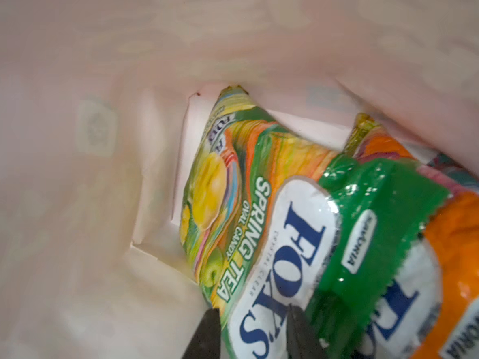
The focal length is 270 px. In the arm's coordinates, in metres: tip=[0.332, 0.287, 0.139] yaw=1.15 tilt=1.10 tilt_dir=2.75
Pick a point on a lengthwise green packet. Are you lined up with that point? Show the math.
Lengthwise green packet: at (282, 242)
Where the gripper would land if lowered vertically: (255, 340)
Error right in the picture ≈ 0.014 m
Error up in the picture ≈ 0.034 m
Picture right, in the arm's axes = (cos(yaw), sin(yaw)) = (cos(1.15), sin(1.15)) = (0.408, 0.913)
Picture up, in the arm's axes = (-sin(yaw), cos(yaw)) = (-0.913, 0.408)
Move = error right × picture right + error up × picture up = 0.014 × (0.408, 0.913) + 0.034 × (-0.913, 0.408) = (-0.025, 0.027) m
New position = tip + move = (0.332, 0.287) + (-0.025, 0.027) = (0.307, 0.314) m
Distance to move = √((-0.025)² + 0.027²) = 0.037 m
Lined up (within 0.02 m)? 0.037 ≥ 0.02, so no
